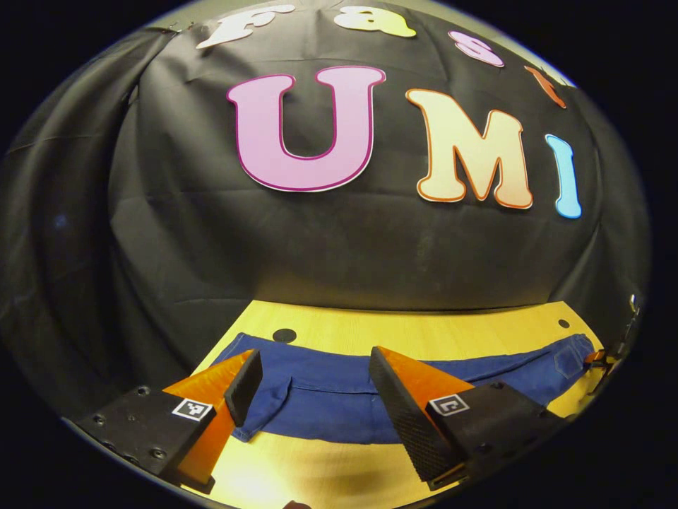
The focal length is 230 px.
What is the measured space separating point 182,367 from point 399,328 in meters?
0.83

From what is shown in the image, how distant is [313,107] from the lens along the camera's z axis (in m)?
0.33

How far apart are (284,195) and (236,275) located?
0.28 m

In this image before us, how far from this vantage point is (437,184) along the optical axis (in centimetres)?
38.7

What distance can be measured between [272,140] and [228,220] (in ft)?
0.73

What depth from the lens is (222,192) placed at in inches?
16.70

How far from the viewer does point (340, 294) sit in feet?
1.77

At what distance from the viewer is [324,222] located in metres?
0.45

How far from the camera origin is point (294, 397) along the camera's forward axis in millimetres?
294

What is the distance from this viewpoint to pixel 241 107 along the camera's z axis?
32.4 centimetres

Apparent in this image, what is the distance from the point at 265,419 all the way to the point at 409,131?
593 millimetres

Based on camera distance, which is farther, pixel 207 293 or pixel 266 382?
pixel 207 293

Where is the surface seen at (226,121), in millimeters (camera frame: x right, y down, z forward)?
(-218, -312, 342)

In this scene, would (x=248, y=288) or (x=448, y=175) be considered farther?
(x=248, y=288)

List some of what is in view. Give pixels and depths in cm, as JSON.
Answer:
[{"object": "yellow wooden table", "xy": [400, 329], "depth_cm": 48.5}]

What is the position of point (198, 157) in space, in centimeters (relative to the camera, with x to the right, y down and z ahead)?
(-30.0, -24.6, 38.1)

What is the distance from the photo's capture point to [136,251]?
50.2cm
